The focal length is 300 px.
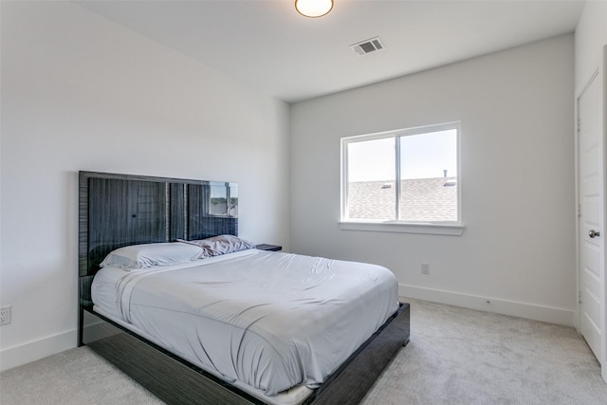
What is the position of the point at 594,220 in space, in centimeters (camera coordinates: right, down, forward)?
(208, 13, 211)

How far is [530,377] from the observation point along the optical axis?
1.85 metres

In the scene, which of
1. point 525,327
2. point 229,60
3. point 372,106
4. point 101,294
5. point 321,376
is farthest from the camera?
point 372,106

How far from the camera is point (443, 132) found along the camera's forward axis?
334 cm

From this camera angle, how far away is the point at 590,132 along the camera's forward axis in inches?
86.4

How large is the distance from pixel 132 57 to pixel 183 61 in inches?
20.6

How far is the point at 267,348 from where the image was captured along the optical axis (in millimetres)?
1207

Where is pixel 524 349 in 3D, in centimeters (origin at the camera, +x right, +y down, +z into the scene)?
(165, 110, 221)

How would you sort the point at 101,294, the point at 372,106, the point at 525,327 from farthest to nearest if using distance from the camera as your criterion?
the point at 372,106 → the point at 525,327 → the point at 101,294

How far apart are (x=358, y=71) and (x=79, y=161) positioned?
9.37 feet

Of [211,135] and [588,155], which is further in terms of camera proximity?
[211,135]

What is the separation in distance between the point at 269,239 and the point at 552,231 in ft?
10.2

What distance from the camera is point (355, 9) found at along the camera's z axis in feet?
7.63

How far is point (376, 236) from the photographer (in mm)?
3713

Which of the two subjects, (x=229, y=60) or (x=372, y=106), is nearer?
(x=229, y=60)

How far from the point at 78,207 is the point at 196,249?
3.09 feet

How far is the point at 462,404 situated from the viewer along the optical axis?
1.62m

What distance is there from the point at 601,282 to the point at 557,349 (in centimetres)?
68

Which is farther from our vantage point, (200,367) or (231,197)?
(231,197)

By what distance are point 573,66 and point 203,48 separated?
3.42 m

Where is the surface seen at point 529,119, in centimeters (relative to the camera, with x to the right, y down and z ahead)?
(216, -79, 282)

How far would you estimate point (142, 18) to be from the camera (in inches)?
96.4

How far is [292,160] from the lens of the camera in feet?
14.7
